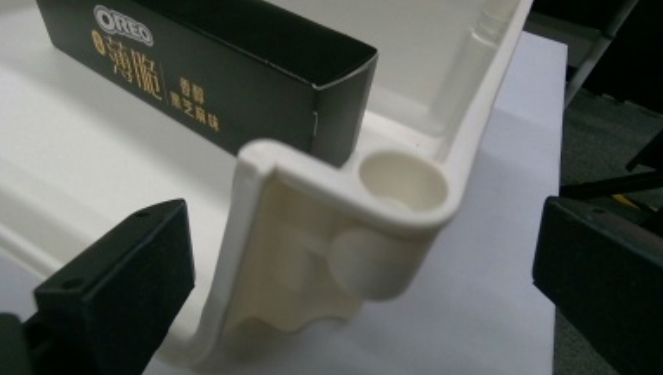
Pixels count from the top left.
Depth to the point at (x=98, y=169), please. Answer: about 0.163 m
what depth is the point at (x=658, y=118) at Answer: about 2.061 m
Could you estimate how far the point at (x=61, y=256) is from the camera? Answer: about 0.127 m
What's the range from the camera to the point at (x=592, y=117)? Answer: about 1.929 m
